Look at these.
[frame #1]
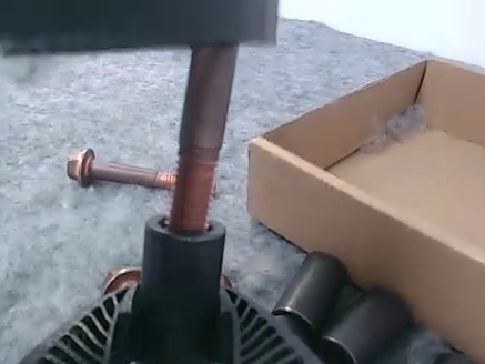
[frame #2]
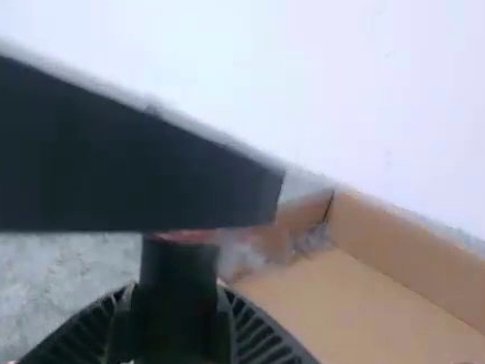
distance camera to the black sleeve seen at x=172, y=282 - 12 centimeters
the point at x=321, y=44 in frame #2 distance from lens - 49 centimeters
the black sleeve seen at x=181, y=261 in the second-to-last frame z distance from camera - 11 centimeters
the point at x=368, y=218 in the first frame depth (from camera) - 19 centimeters
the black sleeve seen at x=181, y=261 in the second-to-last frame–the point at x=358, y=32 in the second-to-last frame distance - 45 centimeters
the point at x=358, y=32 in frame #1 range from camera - 51 centimeters
